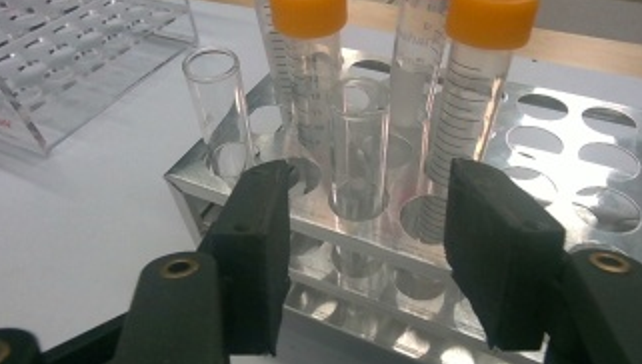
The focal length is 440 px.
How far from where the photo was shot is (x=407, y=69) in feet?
0.465

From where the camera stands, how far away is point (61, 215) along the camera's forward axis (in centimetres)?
23.9

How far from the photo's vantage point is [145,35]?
0.322 m

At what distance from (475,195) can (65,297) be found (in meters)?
0.194

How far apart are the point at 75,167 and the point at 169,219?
8.1 centimetres

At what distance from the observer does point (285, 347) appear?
178mm

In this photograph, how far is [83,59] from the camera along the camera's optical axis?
287 millimetres

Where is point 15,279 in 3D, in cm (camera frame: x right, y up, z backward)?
(-14.6, -4.6, -21.0)

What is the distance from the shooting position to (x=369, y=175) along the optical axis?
137 mm

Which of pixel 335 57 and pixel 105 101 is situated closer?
pixel 335 57

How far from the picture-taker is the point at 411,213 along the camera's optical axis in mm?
128

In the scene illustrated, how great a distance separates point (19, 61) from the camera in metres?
0.247

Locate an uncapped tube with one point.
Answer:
(361,149)

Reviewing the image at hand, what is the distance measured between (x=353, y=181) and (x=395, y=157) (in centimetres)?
1.9

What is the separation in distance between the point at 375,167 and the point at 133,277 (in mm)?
136

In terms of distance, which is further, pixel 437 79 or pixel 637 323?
pixel 437 79

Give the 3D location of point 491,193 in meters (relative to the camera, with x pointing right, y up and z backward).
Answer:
(0.034, -0.002, -0.085)

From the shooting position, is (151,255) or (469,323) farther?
(151,255)
